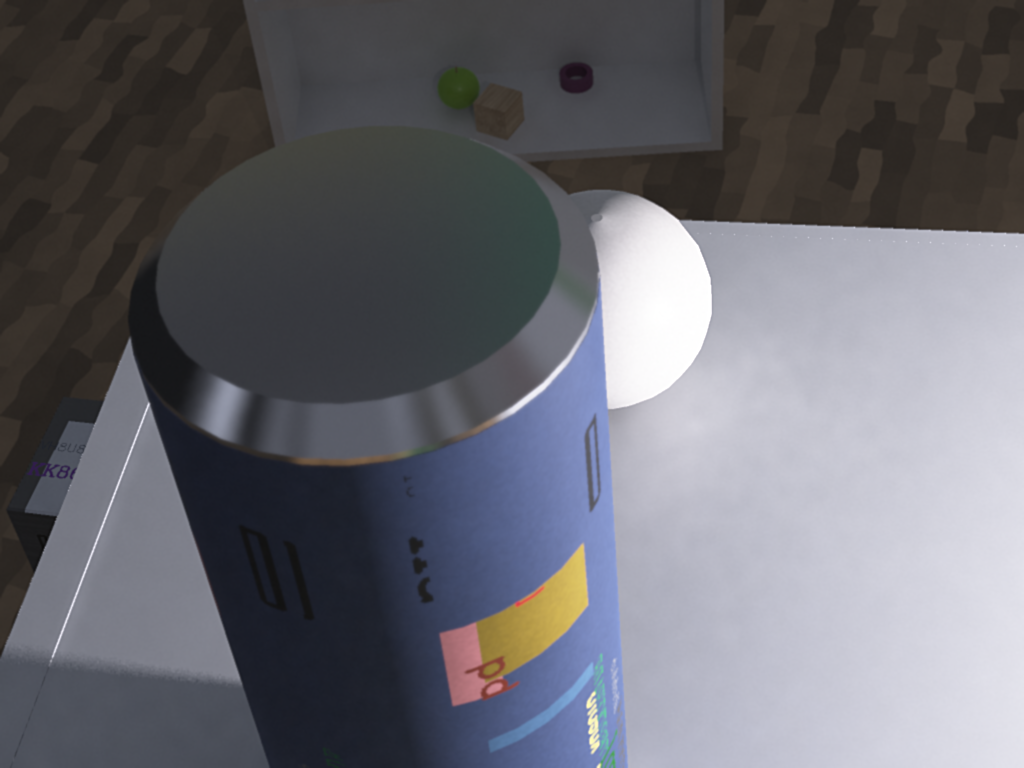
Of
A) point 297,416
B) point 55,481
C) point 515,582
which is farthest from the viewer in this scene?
point 55,481

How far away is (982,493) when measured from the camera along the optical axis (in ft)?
1.114

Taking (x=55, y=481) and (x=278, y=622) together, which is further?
(x=55, y=481)

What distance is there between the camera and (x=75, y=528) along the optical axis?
0.350 metres

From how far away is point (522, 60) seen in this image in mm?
2636

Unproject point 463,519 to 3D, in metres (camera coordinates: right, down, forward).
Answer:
(-0.005, 0.015, 0.194)

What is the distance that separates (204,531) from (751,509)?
156 millimetres

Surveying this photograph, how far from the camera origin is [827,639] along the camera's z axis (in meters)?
0.320

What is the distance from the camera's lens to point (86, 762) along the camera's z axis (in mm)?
314

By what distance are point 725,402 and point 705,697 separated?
0.229ft

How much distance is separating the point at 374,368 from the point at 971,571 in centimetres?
17.5

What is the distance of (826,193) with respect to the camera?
2.438m

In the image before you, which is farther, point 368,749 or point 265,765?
point 265,765

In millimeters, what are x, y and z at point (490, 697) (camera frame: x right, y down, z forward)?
(-3, 38, 219)

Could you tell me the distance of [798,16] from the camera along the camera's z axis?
106.93 inches

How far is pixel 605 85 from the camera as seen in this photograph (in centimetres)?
261.2

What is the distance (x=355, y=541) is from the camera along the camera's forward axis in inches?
7.62

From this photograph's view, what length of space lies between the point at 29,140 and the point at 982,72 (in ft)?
4.570

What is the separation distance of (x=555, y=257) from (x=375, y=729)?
6.5 centimetres

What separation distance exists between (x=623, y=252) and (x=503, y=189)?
130mm

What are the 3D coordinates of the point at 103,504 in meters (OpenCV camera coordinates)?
(-0.080, 0.024, 0.354)

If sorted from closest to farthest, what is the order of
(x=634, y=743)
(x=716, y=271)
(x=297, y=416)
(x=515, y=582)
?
(x=297, y=416) < (x=515, y=582) < (x=634, y=743) < (x=716, y=271)

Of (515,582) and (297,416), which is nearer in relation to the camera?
(297,416)
